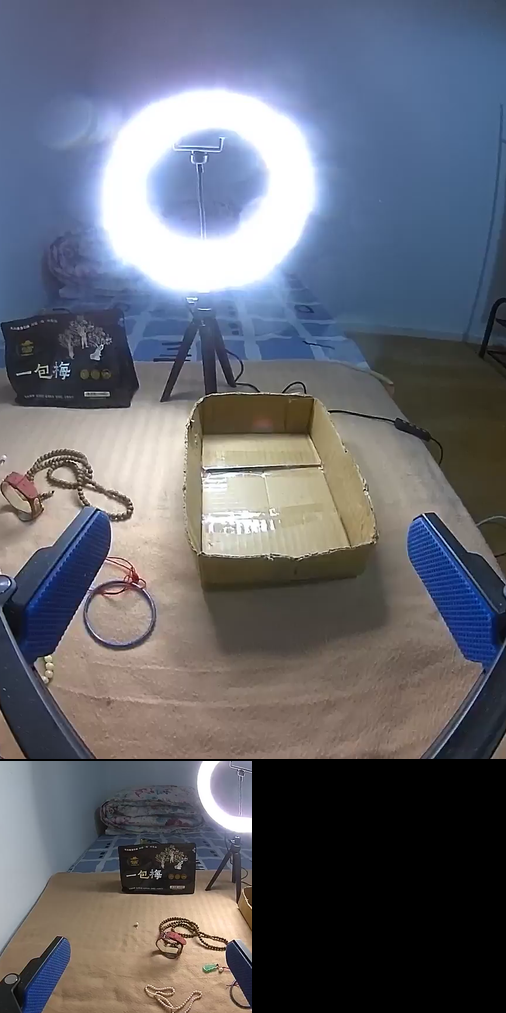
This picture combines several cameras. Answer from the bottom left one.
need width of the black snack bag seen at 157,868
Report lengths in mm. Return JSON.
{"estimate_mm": 161}
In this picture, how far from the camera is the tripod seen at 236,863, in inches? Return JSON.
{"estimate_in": 21}
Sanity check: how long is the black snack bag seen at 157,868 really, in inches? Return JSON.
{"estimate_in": 9}
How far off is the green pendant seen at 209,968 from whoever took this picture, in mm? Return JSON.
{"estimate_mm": 355}
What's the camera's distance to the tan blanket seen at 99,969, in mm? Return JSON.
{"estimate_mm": 364}
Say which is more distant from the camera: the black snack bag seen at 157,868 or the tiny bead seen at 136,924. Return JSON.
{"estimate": "black snack bag"}
